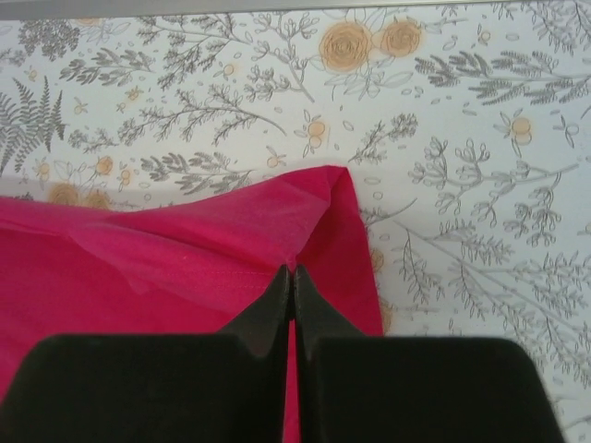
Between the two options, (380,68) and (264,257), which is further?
(380,68)

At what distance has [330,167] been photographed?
26.6cm

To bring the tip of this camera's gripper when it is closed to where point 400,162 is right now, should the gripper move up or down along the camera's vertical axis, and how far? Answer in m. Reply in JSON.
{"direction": "up", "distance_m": 0.064}

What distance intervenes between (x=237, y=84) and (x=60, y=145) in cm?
19.0

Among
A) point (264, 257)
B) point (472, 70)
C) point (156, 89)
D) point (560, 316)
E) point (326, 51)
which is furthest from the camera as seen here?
point (156, 89)

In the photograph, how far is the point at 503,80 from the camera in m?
0.24

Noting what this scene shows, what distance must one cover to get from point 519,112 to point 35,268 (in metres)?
0.42

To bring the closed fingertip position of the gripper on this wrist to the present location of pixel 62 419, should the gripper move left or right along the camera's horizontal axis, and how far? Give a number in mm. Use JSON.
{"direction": "left", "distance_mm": 18}

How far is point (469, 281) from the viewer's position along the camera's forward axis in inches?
9.45

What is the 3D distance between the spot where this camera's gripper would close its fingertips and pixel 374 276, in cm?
12.3

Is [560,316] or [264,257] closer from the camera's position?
[264,257]

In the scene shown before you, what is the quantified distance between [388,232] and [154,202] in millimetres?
197

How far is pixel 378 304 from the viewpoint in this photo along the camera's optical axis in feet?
0.83

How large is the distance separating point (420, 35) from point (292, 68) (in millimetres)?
97

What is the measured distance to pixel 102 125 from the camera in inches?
13.14

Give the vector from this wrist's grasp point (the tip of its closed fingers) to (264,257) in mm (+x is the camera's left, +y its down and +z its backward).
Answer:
(14, -4, -25)

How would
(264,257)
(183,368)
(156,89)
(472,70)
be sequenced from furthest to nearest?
(156,89) > (472,70) > (264,257) > (183,368)

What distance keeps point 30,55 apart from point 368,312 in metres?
0.41

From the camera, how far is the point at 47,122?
1.160 feet

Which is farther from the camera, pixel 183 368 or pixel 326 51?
pixel 326 51

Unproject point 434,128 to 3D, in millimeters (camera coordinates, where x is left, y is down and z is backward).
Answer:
(-97, -68, -252)

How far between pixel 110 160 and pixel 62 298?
0.441 feet

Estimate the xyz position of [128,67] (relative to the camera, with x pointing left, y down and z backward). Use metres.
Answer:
(0.153, -0.145, -0.329)

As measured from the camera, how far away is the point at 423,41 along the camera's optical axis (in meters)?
0.26

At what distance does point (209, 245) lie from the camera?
0.629 ft

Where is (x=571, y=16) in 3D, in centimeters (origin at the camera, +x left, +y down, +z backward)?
(-17.8, -13.5, -23.2)

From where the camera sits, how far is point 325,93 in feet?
0.90
